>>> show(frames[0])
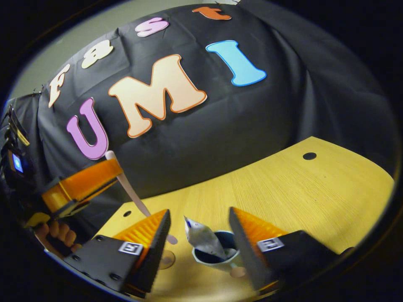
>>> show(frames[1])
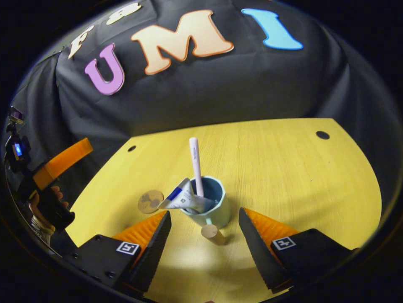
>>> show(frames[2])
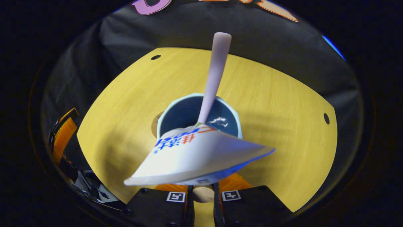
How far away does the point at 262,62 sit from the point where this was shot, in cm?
34.3 centimetres.
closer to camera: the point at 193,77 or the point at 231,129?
The point at 231,129.
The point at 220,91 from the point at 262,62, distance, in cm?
27.9 centimetres.
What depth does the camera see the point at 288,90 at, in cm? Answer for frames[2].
25.8 centimetres.
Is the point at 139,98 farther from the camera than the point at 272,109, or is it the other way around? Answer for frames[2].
The point at 139,98.
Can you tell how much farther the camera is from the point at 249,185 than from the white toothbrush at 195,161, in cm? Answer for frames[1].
10.8 centimetres.
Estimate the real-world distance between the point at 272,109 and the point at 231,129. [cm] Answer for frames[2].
20.7 centimetres.
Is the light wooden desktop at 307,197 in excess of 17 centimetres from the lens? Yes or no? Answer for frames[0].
Yes.
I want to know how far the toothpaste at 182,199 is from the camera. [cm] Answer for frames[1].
13.4 centimetres.
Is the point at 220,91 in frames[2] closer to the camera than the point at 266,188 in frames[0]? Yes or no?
Yes.
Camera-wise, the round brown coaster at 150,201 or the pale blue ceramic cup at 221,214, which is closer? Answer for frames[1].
The pale blue ceramic cup.
